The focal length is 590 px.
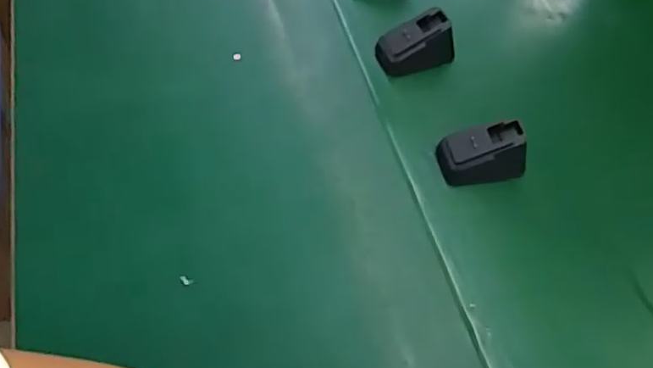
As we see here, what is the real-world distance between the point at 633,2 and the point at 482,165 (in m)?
0.284

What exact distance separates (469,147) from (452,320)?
13.6cm

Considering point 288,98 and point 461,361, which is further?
point 288,98

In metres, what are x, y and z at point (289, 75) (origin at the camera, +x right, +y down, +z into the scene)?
(-0.033, -0.096, 0.517)

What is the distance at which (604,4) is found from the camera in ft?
2.014

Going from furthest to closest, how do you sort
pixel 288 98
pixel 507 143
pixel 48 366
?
1. pixel 288 98
2. pixel 507 143
3. pixel 48 366

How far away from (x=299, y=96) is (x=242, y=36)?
8.7cm

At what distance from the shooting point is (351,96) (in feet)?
1.673

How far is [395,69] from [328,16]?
0.268 ft

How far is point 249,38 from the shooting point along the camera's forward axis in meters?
0.537

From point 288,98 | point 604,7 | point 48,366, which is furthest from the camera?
point 604,7

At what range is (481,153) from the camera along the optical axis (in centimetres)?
45.8

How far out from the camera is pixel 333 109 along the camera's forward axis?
19.74 inches

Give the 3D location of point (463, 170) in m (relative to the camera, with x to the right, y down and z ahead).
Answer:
(0.109, -0.011, 0.463)

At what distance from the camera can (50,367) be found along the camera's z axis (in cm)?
31.5

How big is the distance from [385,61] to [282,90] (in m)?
0.099

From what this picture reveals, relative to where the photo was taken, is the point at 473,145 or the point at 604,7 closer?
the point at 473,145

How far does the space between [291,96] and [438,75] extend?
14.3 centimetres

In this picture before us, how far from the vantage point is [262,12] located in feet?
1.814

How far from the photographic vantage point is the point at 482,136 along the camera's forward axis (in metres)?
0.463

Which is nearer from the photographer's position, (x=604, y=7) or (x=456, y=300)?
(x=456, y=300)

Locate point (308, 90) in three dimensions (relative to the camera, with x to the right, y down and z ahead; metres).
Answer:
(-0.015, -0.082, 0.510)

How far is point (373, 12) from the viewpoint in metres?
0.587
